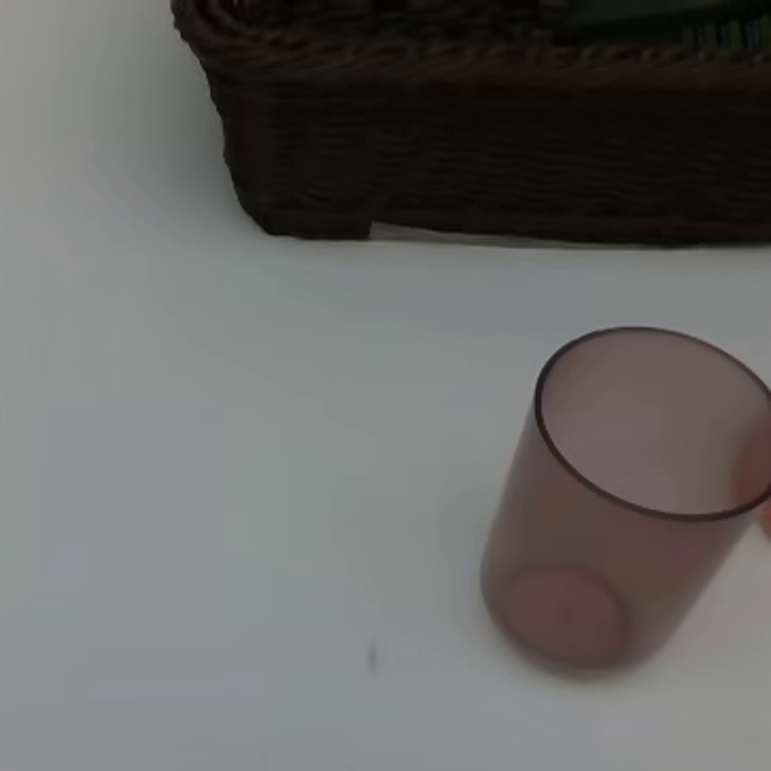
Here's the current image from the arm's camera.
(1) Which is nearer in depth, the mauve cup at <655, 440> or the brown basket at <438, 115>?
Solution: the mauve cup
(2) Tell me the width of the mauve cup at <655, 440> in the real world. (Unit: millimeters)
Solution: 67 millimeters
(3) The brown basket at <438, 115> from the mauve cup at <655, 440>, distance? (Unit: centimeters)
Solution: 15.7 centimeters
